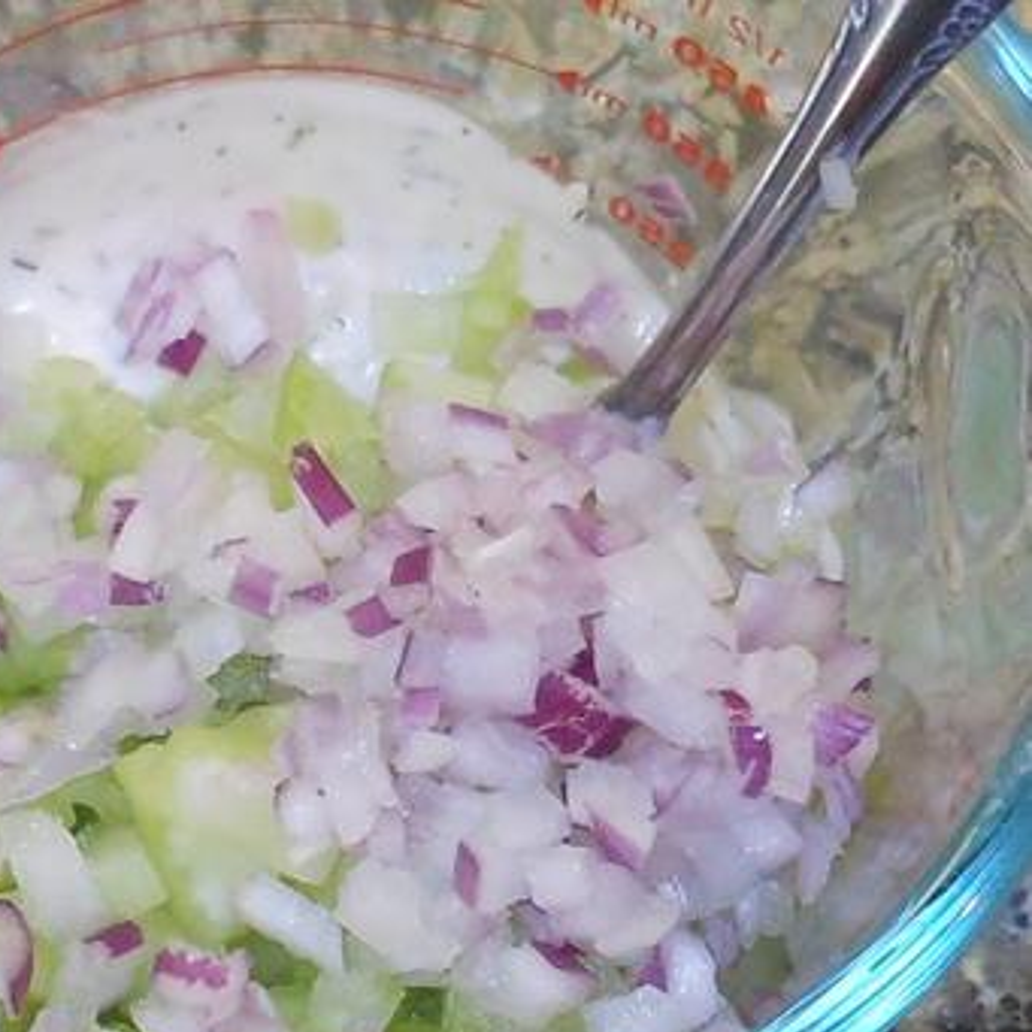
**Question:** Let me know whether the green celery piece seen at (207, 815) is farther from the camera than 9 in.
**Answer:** Yes

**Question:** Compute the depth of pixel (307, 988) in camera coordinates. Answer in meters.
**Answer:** About 0.290 m.

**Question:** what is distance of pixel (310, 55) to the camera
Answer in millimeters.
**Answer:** The depth is 323 mm.

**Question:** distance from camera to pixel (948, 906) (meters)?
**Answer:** The depth is 0.273 m.

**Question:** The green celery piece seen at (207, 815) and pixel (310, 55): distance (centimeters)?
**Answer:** I get 7.2 cm.

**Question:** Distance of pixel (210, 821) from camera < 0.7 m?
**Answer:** Yes

